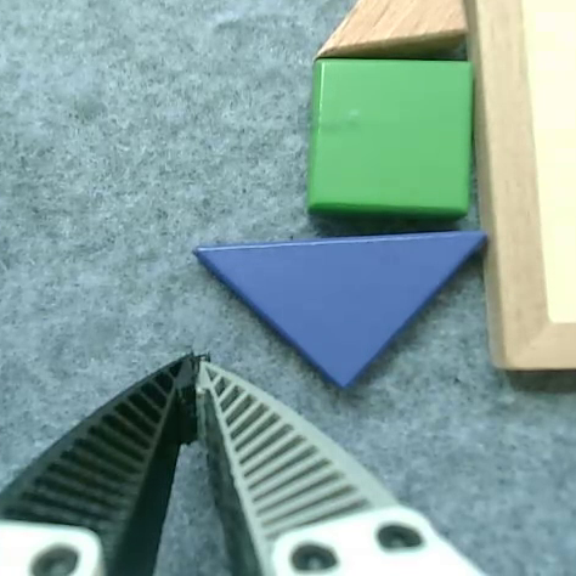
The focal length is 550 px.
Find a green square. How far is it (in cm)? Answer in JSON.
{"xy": [391, 137], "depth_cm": 11.7}
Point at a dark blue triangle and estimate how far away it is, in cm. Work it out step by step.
Location: (346, 303)
Edge pixels: (339, 238), (348, 384)
Apparent size = sqrt((348 - 339)^2 + (384 - 238)^2) = 146 px
Physical size: about 3.1 cm
Depth = focal length * physical size / apparent size = 550 * 3.1 / 146 = 11.7 cm
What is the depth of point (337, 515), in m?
0.078
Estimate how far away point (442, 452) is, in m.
0.122
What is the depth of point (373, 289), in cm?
11.6
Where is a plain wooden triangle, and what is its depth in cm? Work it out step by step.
Location: (401, 27)
Edge pixels: (338, 25), (465, 20)
Apparent size = sqrt((465 - 338)^2 + (25 - 20)^2) = 127 px
Physical size: about 2.7 cm
Depth = focal length * physical size / apparent size = 550 * 2.7 / 127 = 11.7 cm
